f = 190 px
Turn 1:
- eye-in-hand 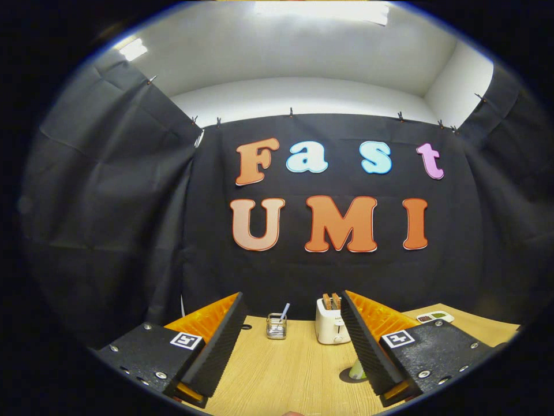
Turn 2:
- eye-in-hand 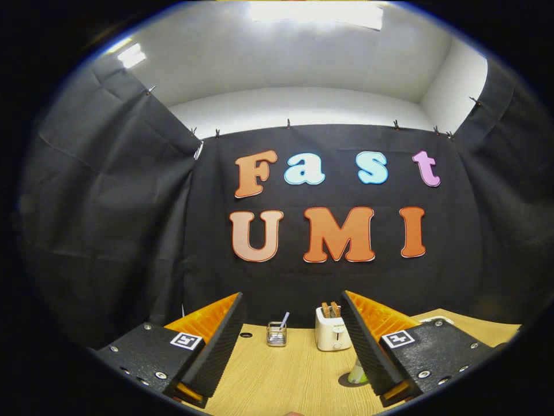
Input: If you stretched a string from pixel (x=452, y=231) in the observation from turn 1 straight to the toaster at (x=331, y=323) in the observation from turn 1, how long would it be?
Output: 0.855 m
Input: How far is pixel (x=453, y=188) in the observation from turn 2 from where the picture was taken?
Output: 0.783 m
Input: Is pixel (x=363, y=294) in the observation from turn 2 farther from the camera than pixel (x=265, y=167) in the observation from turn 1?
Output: No
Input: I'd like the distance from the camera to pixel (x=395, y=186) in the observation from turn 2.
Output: 0.859 m
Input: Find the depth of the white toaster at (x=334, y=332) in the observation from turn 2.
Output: 0.432 m
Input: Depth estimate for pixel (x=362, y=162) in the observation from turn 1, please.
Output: 0.900 m
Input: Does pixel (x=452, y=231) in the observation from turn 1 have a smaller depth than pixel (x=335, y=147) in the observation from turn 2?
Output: Yes
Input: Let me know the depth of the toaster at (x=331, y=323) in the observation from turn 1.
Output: 0.448 m
